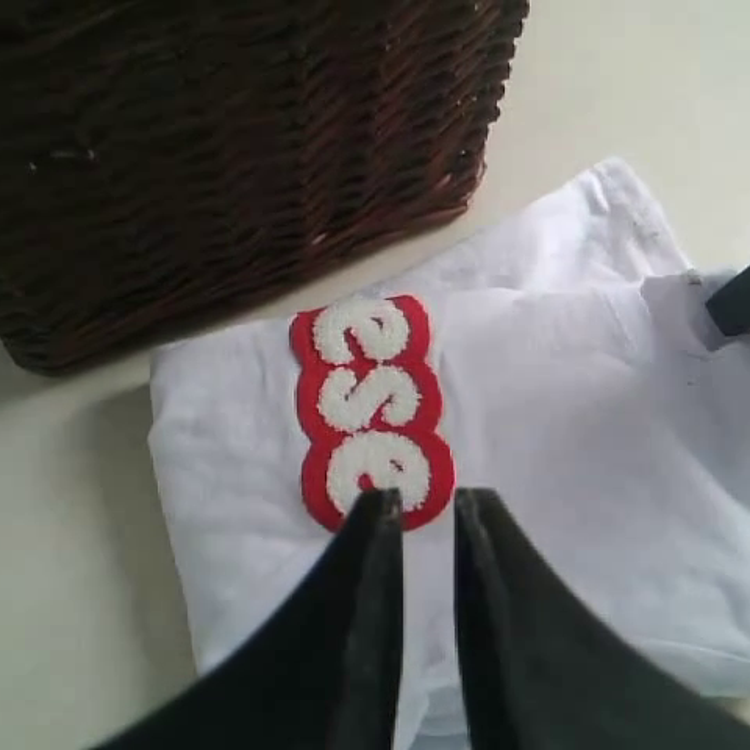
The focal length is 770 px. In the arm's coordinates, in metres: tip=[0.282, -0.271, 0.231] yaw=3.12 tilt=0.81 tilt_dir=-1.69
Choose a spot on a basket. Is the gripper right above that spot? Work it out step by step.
Basket: pixel (149, 164)
Where the gripper would land: (370, 654)
Offset right in the image ≈ -0.095 m
Offset up in the image ≈ 0.166 m
Image right, in the arm's axes = (cos(yaw), sin(yaw)) = (cos(3.12), sin(3.12)) = (-1.000, 0.022)
Image up, in the arm's axes = (-sin(yaw), cos(yaw)) = (-0.022, -1.000)
Move = offset right × image right + offset up × image up = -0.095 × (-1.000, 0.022) + 0.166 × (-0.022, -1.000) = (0.091, -0.168) m
Goal = tip + move = (0.282, -0.271) + (0.091, -0.168) = (0.373, -0.439) m
Length of the move = √(0.091² + (-0.168)²) = 0.191 m
Lined up (within 0.02 m)? 0.191 ≥ 0.02, so no
